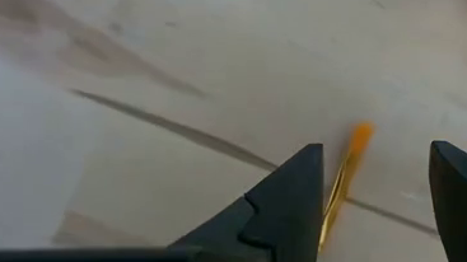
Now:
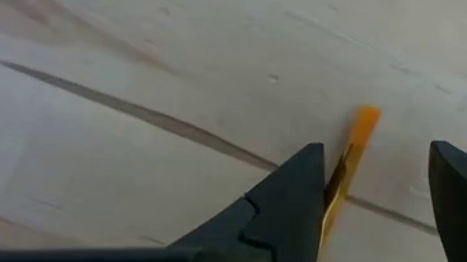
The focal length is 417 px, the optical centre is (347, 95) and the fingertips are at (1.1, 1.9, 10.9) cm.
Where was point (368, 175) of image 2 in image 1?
[365, 180]
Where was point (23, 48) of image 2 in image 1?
[91, 80]
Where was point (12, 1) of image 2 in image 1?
[84, 44]
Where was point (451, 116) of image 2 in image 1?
[435, 130]
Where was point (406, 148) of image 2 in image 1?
[398, 156]
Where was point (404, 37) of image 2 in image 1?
[392, 65]
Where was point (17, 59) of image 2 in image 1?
[86, 88]
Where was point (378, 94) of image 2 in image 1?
[372, 112]
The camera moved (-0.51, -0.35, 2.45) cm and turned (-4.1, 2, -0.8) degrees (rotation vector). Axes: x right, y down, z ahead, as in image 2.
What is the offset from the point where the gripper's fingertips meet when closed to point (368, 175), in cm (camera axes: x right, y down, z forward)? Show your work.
In image 1: (365, 180)
Lens distortion: small
With the camera's turn undone = (365, 180) rotated by (4.1, -2, 0.8) degrees = (349, 149)
Disparity in y = 149 − 175 = -26 px
Pixels from centre = 149 − 95 = 54 px
Depth = (focal length × move down − pixels from centre × move ahead) ÷ disparity = (417 × (-0.35) − 54 × 2.45) ÷ (-26) = (-145.95 − 132.3) ÷ (-26) = -278.25 ÷ (-26) = 10.7 cm
Right of the camera = (x − centre x) × depth ÷ focal length = (368 − 347) × 10.7 ÷ 417 = 0.5 cm
Down from the camera = (y − centre y) × depth ÷ focal length = (175 − 95) × 10.7 ÷ 417 = 2.1 cm
Offset = (right, down, depth) − fingertips = (0.5, 2.1, 10.7) − (1.1, 1.9, 10.9) = (-0.6, 0.2, -0.2) cm
Between the fingers? yes
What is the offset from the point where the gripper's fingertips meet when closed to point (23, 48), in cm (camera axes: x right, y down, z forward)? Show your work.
In image 1: (91, 80)
Lens distortion: small
With the camera's turn undone = (91, 80) rotated by (4.1, -2, 0.8) degrees = (69, 46)
Disparity in x = 69 − 23 = 46 px
Pixels from centre = 69 − 347 = -278 px
Depth = (focal length × move right − pixels from centre × move ahead) ÷ disparity = (417 × (-0.51) − (-278) × 2.45) ÷ 46 = (-212.67 − (-681.1)) ÷ 46 = 468.43 ÷ 46 = 10.2 cm
Right of the camera = (x − centre x) × depth ÷ focal length = (23 − 347) × 10.2 ÷ 417 = -7.9 cm
Down from the camera = (y − centre y) × depth ÷ focal length = (48 − 95) × 10.2 ÷ 417 = -1.1 cm
Offset = (right, down, depth) − fingertips = (-7.9, -1.1, 10.2) − (1.1, 1.9, 10.9) = (-9.0, -3.0, -0.7) cm
Between the fingers? no
